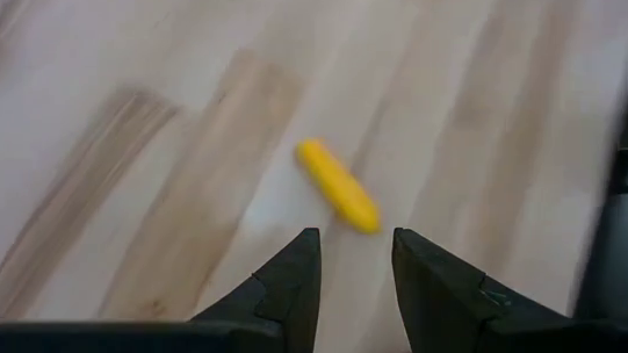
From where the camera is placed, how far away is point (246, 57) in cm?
20.9

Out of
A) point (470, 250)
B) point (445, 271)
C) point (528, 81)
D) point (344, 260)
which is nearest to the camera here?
point (445, 271)

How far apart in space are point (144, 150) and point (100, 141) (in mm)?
20

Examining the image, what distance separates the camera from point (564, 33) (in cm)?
28.1

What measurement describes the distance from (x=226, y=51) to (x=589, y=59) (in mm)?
275

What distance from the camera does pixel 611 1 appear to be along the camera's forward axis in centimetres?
29.9

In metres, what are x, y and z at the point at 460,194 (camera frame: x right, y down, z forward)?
(0.094, 0.012, 0.239)

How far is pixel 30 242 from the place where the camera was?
17.2cm

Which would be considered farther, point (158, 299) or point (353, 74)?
point (353, 74)

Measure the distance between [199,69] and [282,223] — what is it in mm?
94

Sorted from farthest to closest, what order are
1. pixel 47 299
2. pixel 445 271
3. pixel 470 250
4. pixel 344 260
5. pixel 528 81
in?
pixel 528 81
pixel 470 250
pixel 344 260
pixel 47 299
pixel 445 271

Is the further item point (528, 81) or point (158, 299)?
point (528, 81)

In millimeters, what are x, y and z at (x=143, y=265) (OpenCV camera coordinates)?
(-83, 43, 184)

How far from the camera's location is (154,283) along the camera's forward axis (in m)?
0.18

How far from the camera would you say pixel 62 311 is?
17.3cm

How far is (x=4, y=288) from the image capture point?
0.549 feet

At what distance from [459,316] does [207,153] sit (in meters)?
0.16

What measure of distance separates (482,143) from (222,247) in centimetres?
17.8

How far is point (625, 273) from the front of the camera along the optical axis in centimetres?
26.2

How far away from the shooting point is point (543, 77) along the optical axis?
0.27m

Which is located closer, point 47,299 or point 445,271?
point 445,271

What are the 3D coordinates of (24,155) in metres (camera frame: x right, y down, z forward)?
(-0.133, -0.010, 0.175)

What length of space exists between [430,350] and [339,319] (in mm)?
139
